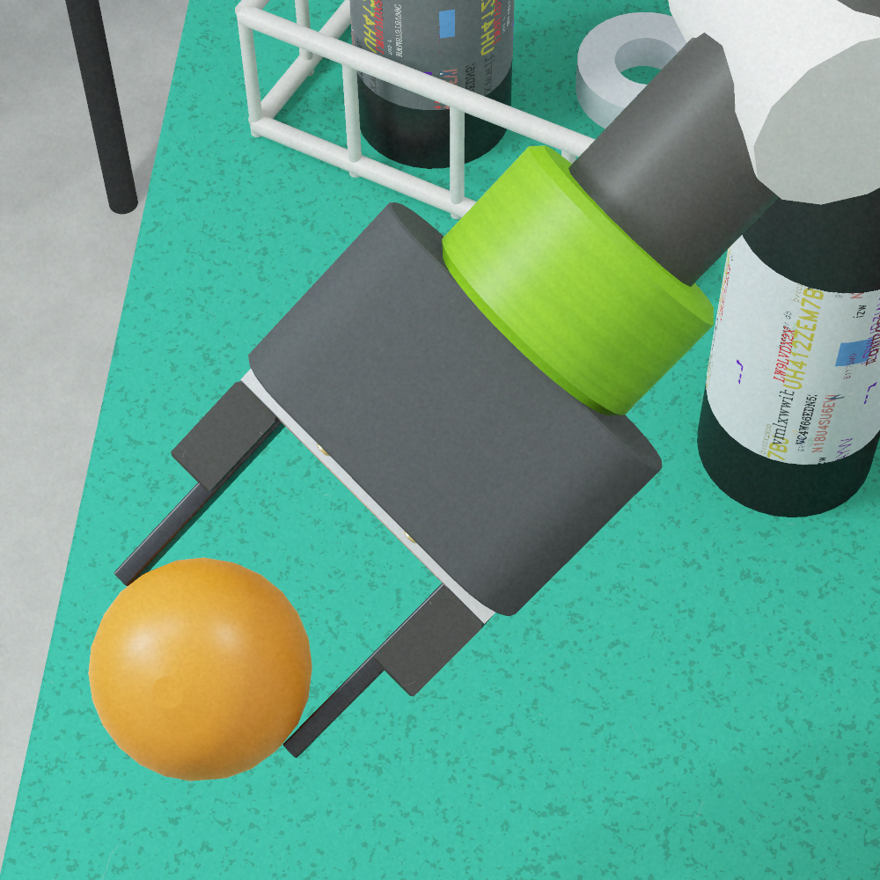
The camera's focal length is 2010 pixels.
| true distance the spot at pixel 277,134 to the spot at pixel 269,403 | 16.9 inches |
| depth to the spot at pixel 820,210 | 27.5 inches |
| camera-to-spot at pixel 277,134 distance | 38.1 inches |
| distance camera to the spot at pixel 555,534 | 21.3 inches |
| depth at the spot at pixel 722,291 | 31.0 inches |
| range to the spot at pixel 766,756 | 31.0 inches |
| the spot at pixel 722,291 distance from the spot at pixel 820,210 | 3.7 inches |
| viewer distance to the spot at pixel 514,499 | 21.2 inches |
